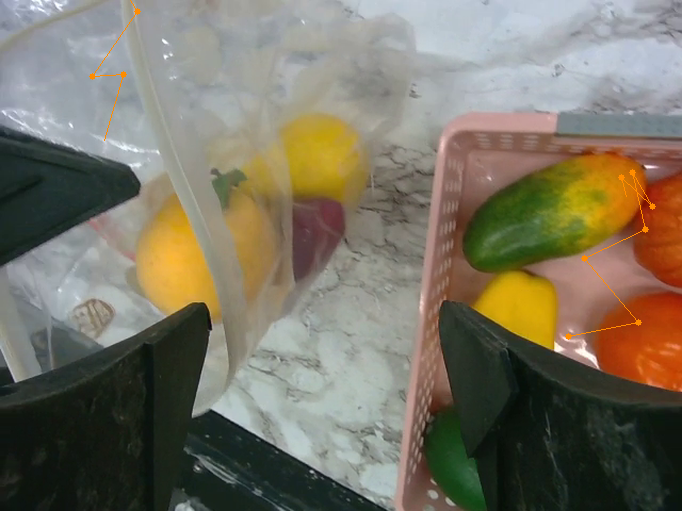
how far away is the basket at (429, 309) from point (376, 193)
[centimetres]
12.3 cm
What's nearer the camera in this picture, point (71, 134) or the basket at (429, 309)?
the basket at (429, 309)
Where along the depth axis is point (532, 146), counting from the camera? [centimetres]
28.4 cm
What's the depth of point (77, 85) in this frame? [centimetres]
47.9 cm
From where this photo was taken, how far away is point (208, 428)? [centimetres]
48.3 cm
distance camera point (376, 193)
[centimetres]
36.4 cm
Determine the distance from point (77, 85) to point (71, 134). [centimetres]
5.7 cm
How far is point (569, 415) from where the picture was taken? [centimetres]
6.7 cm
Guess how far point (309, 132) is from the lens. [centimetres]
27.8 cm
